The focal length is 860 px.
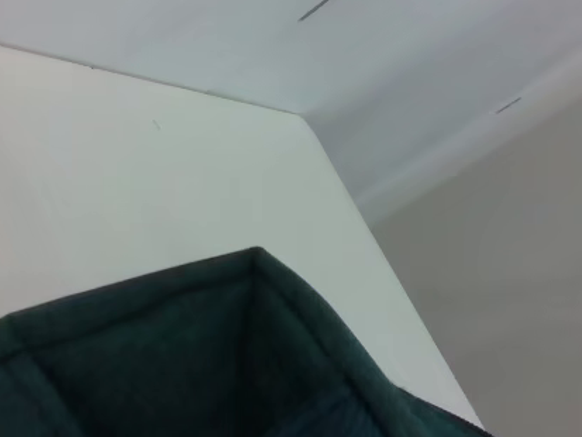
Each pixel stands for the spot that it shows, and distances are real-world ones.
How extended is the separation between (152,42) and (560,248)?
3.241 ft

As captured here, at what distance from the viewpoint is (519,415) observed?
4.761ft

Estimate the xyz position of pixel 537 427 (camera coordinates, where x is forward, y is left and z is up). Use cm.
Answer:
(144.5, -40.7, -34.8)

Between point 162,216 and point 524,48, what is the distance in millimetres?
615

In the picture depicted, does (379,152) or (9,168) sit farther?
(379,152)

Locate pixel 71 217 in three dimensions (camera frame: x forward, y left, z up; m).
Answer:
(0.466, 0.121, 0.000)

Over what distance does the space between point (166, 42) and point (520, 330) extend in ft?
3.299

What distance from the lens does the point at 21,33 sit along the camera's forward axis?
0.499m

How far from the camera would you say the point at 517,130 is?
1.380 m

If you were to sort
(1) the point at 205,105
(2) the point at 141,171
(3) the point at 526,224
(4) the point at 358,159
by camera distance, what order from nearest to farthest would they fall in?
1. (2) the point at 141,171
2. (1) the point at 205,105
3. (4) the point at 358,159
4. (3) the point at 526,224

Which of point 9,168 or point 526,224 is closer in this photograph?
point 9,168

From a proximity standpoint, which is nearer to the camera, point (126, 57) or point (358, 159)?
point (126, 57)

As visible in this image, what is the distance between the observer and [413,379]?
0.765m

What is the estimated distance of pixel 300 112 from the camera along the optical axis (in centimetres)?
86.8

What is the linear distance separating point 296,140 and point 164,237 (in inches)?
13.04

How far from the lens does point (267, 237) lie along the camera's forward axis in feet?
2.192

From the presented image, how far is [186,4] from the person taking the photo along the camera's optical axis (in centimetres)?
56.2

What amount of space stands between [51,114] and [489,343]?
42.97 inches

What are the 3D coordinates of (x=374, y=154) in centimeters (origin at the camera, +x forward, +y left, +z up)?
(112.8, -10.8, 8.3)

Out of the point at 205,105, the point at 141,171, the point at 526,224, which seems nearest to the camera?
the point at 141,171

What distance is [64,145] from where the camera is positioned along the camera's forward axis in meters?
0.498

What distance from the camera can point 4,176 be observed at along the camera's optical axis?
0.437 meters

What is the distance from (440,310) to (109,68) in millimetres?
992
